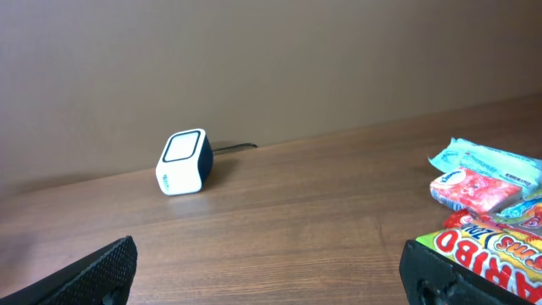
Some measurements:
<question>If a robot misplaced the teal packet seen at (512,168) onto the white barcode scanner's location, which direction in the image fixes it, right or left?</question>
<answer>right</answer>
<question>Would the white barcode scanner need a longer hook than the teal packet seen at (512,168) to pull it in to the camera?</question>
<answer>yes</answer>
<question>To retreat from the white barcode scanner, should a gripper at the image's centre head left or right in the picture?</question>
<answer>right</answer>
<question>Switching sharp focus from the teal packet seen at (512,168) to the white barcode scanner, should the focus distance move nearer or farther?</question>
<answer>farther</answer>
